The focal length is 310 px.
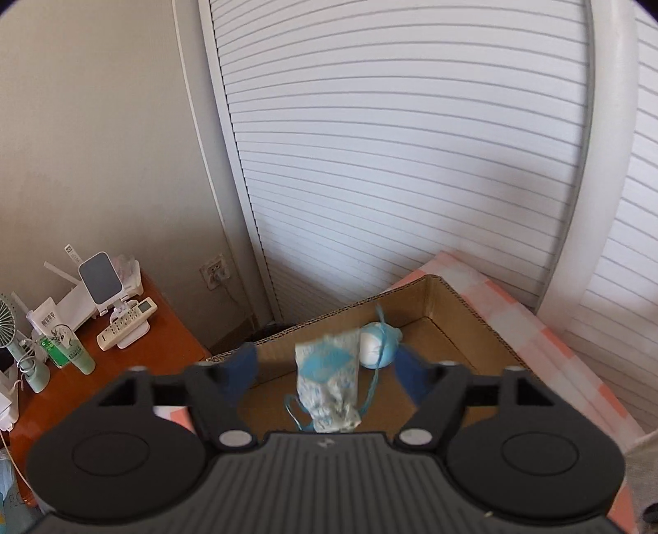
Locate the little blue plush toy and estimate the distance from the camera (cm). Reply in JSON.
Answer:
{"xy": [381, 344], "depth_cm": 28.1}

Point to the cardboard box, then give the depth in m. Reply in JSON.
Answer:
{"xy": [460, 313], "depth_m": 0.287}

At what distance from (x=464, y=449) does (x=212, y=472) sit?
0.172 ft

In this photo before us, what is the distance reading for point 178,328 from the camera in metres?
0.48

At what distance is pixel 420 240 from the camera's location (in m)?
0.49

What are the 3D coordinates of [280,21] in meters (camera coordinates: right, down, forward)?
(-0.077, -0.449, 0.396)

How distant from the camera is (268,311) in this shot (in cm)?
110.5

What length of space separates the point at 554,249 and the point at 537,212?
0.06m

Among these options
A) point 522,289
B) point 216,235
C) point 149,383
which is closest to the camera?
point 149,383

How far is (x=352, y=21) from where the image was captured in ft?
1.07

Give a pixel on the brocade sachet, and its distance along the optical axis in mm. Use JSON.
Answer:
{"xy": [328, 383], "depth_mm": 131}

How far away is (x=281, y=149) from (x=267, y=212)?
8.24 inches

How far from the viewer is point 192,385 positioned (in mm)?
82

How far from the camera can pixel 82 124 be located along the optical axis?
44.8 cm

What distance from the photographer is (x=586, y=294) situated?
279 mm

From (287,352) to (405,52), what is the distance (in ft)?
1.30

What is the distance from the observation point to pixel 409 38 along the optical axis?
29.6cm

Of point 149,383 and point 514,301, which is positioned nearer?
point 149,383

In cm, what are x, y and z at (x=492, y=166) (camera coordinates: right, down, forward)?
(21.5, -14.0, 33.1)

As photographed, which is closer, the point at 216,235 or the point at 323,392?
the point at 323,392
